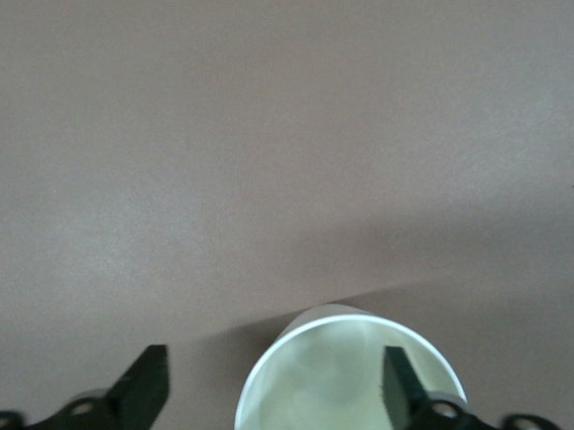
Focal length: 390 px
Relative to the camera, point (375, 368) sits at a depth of 20.3 cm.
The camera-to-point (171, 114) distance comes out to 21.7 cm.
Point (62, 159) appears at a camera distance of 21.8 cm.
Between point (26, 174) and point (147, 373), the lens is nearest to point (147, 373).
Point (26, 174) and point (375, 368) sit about 21.7 cm from each other.
